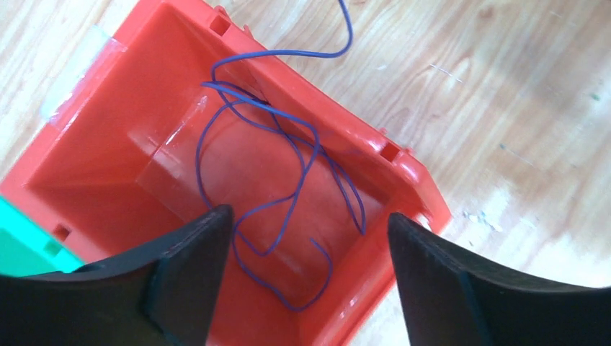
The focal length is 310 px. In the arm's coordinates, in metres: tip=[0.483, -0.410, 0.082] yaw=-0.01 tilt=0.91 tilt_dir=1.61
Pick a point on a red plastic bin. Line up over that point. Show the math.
Red plastic bin: pixel (100, 183)
Spot straight below the gripper: (315, 207)
Offset right in the picture ≈ -0.119 m
Offset up in the picture ≈ 0.013 m
Picture right, in the arm's axes = (cos(yaw), sin(yaw)) = (cos(-0.01), sin(-0.01)) = (1.000, -0.010)
Picture up, in the arm's axes = (-sin(yaw), cos(yaw)) = (0.010, 1.000)
Move = offset right × picture right + offset up × picture up = -0.119 × (1.000, -0.010) + 0.013 × (0.010, 1.000) = (-0.119, 0.014) m
Target = tip + move = (0.483, -0.410) + (-0.119, 0.014) = (0.364, -0.396) m
Distance to move = √((-0.119)² + 0.014²) = 0.120 m
Already lined up (within 0.02 m)? 0.120 ≥ 0.02, so no
